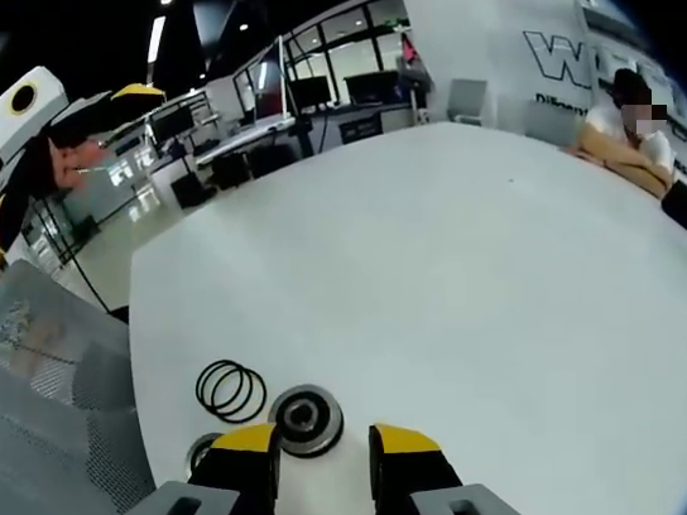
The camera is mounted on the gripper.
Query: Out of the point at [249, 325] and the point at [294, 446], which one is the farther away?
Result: The point at [249, 325], by depth.
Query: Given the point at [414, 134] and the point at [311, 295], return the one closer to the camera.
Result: Going with the point at [311, 295].
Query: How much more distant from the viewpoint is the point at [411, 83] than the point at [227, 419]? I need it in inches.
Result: Roughly 72.3 inches.
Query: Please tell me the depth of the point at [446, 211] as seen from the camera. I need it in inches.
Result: About 12.8 inches from the camera.
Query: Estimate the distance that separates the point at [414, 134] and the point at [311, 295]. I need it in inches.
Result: I'd say 28.9 inches.
